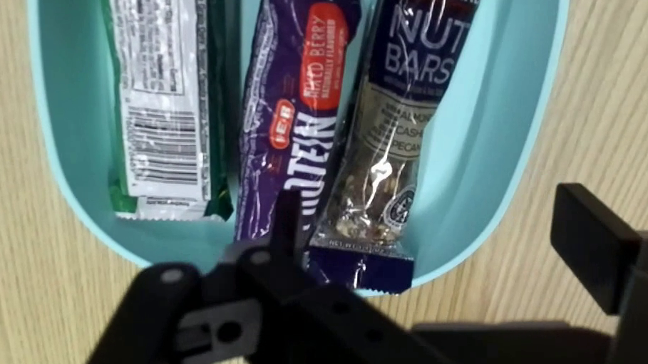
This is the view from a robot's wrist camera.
Which one is closer to the lens, the tray at (505, 122) or the green bar at (163, 58), in this image?
Answer: the green bar
In three-dimensional space, how far apart are the surface at (161, 94) and the green bar at (163, 58)?
Answer: roughly 1.3 centimeters
Give me the depth of the nut bar at (405, 80).
Answer: roughly 18.6 centimeters
Depth of the purple bar at (291, 87) from the viewer?
Answer: roughly 17.4 centimeters
How far is the tray at (505, 122) to the purple bar at (291, 87)?
Answer: roughly 9.1 centimeters
